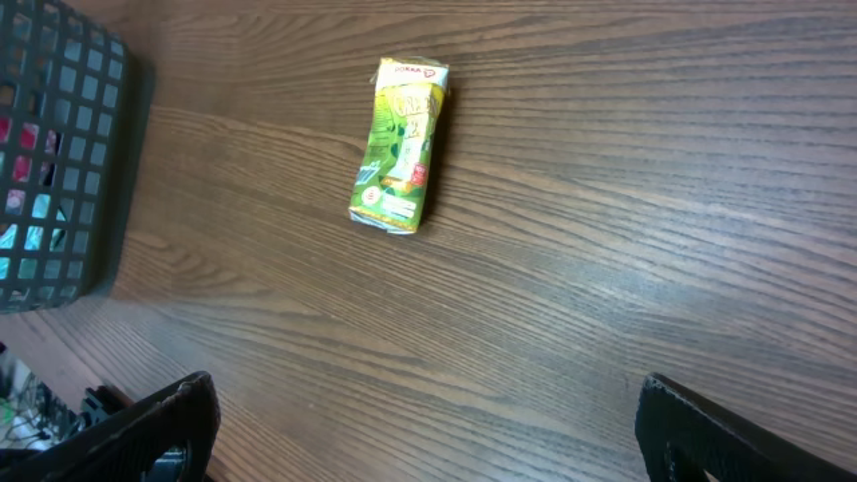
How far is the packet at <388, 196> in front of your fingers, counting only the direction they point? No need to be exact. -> Approximately 24 cm.
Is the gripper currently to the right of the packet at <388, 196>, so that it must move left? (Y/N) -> Y.
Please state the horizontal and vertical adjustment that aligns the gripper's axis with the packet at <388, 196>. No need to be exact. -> Left 3 cm / down 4 cm.
